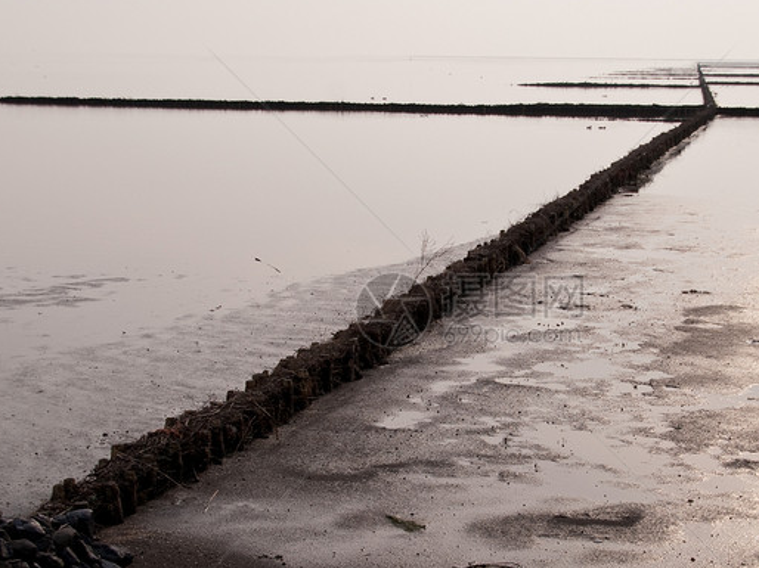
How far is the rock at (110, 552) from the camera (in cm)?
567.2
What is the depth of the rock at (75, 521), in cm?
590.2
